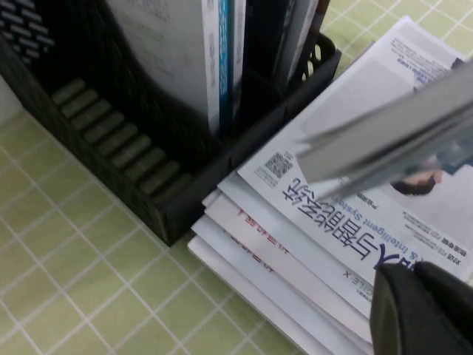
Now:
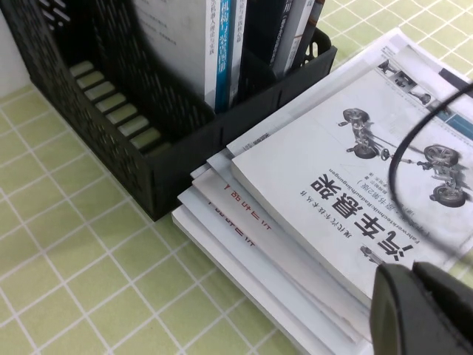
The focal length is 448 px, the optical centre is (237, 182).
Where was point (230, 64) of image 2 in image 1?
[232, 84]
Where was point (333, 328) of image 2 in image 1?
[356, 351]
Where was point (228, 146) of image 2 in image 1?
[238, 171]
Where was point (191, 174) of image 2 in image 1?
[203, 202]
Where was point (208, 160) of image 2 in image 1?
[218, 186]
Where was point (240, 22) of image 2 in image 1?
[239, 46]
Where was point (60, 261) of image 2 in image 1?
[81, 298]
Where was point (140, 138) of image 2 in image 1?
[145, 161]
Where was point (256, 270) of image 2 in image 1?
[276, 297]
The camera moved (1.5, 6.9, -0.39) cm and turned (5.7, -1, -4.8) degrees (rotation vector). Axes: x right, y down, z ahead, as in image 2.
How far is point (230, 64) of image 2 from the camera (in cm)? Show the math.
In image 1: (232, 84)
Lens distortion: small
Corrected for the turn = (232, 84) rotated by (-5.7, 1, 4.8) degrees = (246, 130)
Disparity in y = 130 - 64 = 66 px
Pixels from centre = 130 - 182 = -52 px
Depth = (focal length * move down - pixels from centre * move ahead) / disparity = (448 * 6.9 - (-52) * (-0.39)) / 66 = (3091.2 - 20.28) / 66 = 3070.92 / 66 = 46.5 cm
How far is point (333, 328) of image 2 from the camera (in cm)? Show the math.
In image 1: (356, 351)
Lens distortion: small
Corrected for the turn = (356, 351) rotated by (-5.7, 1, 4.8) degrees = (353, 415)
Disparity in y = 415 - 328 = 87 px
Pixels from centre = 415 - 182 = 233 px
Depth = (focal length * move down - pixels from centre * move ahead) / disparity = (448 * 6.9 - 233 * (-0.39)) / 87 = (3091.2 - (-90.87)) / 87 = 3182.07 / 87 = 36.6 cm
